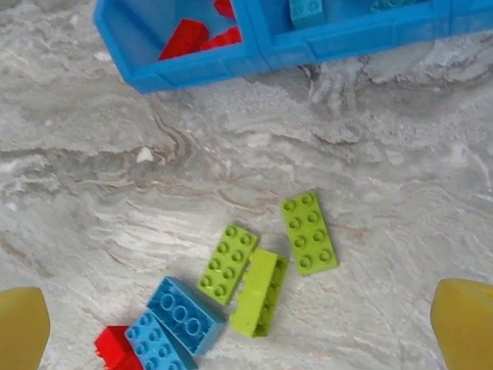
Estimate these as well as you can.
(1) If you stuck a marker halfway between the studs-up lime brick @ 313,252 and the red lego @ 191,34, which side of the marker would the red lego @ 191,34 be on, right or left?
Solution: left
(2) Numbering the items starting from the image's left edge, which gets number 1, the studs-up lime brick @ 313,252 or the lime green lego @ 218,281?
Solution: the lime green lego
